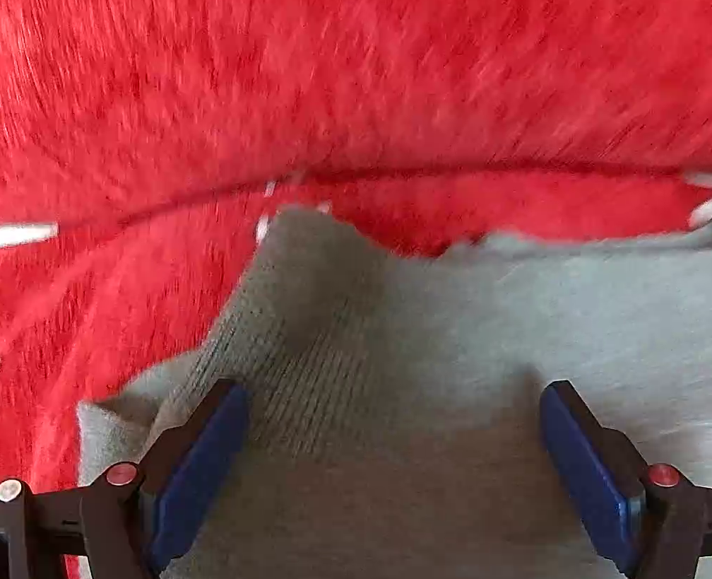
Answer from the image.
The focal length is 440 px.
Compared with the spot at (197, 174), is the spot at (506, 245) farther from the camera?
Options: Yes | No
No
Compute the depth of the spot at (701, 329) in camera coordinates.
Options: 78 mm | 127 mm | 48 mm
127 mm
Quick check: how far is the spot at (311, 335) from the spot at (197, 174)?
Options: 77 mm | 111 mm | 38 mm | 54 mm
111 mm
